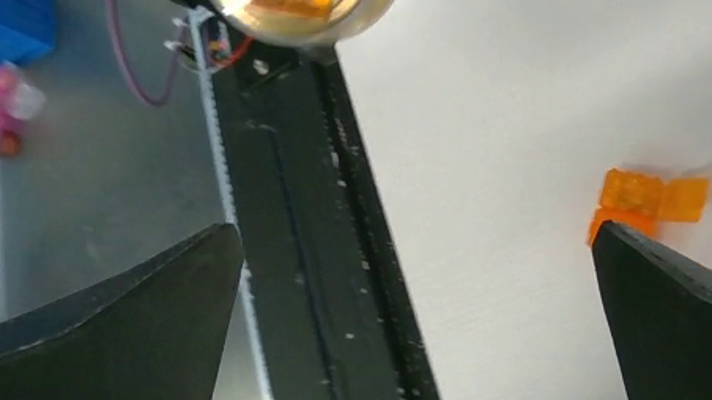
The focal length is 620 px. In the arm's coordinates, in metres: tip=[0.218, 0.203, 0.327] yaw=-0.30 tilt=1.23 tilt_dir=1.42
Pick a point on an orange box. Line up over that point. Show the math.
Orange box: at (686, 194)
Spot straight below the gripper: (598, 315)
Gap right in the image: about 0.066 m
Gap up in the image: about 0.068 m
Image right, in the arm's axes = (cos(yaw), sin(yaw)) = (cos(-0.30), sin(-0.30)) = (0.955, -0.296)
Image up, in the arm's axes = (-sin(yaw), cos(yaw)) = (0.296, 0.955)
Move = gap right * image right + gap up * image up = 0.066 * (0.955, -0.296) + 0.068 * (0.296, 0.955) = (0.083, 0.045) m
New position = tip + move = (0.218, 0.203) + (0.083, 0.045) = (0.301, 0.248) m
Distance to move = sqrt(0.083^2 + 0.045^2) = 0.094 m
Already lined up (within 0.02 m)? 0.094 >= 0.02, so no
